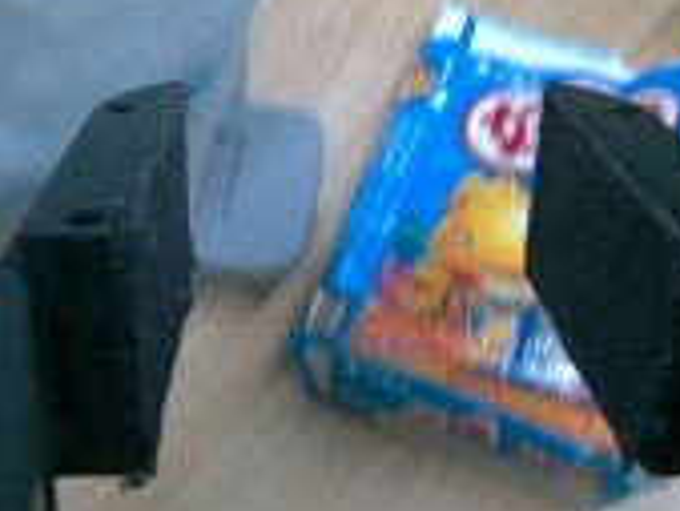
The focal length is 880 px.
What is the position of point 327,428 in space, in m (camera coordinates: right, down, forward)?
(-0.004, 0.054, 0.279)

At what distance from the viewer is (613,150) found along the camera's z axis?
0.315 feet

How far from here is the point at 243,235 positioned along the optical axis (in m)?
0.279

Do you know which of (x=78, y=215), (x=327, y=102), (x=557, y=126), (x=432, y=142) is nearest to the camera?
(x=78, y=215)

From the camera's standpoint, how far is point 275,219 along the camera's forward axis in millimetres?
283

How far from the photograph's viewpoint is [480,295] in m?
0.274

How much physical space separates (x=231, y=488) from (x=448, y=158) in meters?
0.134

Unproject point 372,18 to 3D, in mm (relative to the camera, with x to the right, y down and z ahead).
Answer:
(14, -105, 381)

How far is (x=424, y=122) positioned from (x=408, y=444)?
0.381 ft

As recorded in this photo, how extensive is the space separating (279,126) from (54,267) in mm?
227

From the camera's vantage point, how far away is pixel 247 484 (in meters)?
0.268

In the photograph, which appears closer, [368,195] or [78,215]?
[78,215]

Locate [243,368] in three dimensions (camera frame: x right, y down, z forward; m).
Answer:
(-0.032, 0.036, 0.286)

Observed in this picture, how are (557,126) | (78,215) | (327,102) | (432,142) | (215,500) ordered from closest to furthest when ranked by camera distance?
(78,215) < (557,126) < (215,500) < (432,142) < (327,102)

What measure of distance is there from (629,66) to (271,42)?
0.154 m

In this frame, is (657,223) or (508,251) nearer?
(657,223)

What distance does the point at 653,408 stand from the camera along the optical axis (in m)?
0.088

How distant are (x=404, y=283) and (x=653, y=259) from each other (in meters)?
0.194

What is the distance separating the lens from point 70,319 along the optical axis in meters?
0.083

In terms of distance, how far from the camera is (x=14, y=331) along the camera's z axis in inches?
2.78

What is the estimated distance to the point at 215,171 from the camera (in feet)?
0.953
